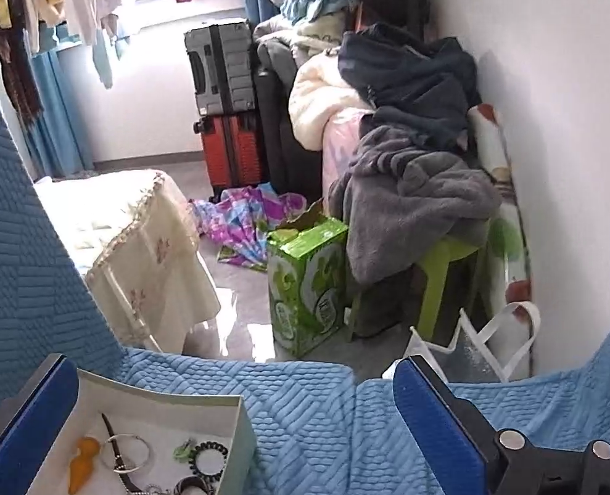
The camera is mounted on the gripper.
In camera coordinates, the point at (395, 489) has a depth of 356 millimetres.
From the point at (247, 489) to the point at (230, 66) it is 1450 millimetres.
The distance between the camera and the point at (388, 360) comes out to 998 millimetres.
